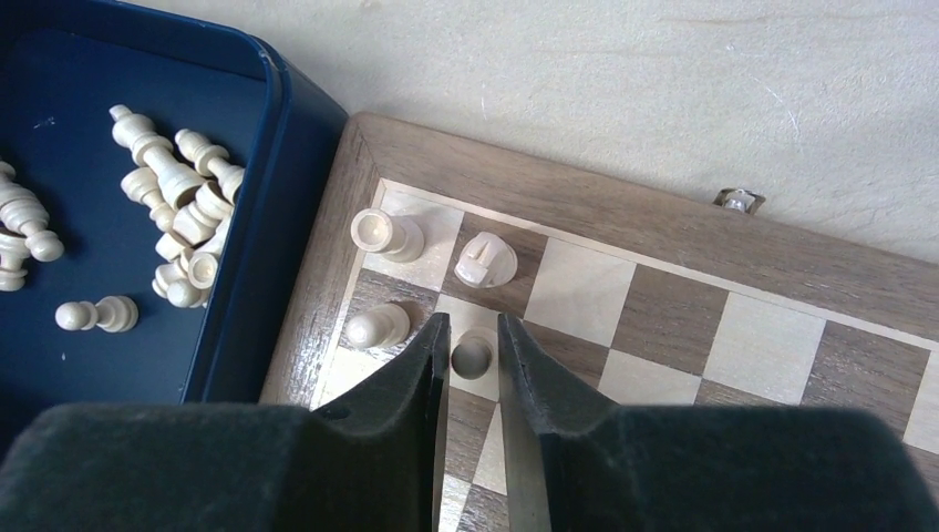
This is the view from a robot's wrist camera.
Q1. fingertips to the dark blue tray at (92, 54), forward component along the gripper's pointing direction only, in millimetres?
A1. 136 millimetres

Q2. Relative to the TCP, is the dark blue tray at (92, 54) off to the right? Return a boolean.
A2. false

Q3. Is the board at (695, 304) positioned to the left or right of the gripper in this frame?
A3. right

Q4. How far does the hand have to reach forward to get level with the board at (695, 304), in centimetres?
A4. 0.9 centimetres

